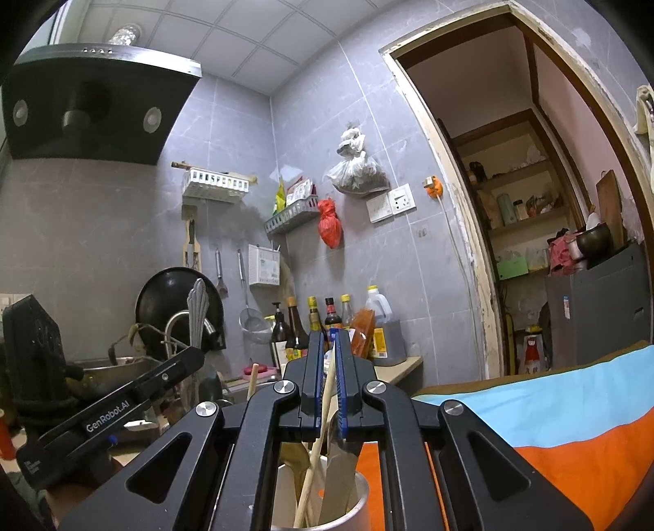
- Can you tell me which is farther away, the spot at pixel (411, 437) or the wooden chopstick at (314, 459)?
- The wooden chopstick at (314, 459)
- How far is the spot at pixel (413, 393) from where the picture was taken?
- 726mm
- What's the straight distance from the spot at pixel (413, 393) over to the wooden chopstick at (314, 459)?
- 752mm
- So how far away from us is the spot at pixel (194, 124) in this picture?
- 891mm
- Give the depth of the spot at pixel (150, 193) relative to the camera.
- 718mm
- Depth of the spot at pixel (404, 209) from the viewer?
- 758mm
- Compute the depth of the spot at pixel (268, 413) in camera coordinates.
- 68mm
- Estimate the real-world distance between the spot at pixel (404, 209) and the spot at pixel (318, 141).
- 544mm
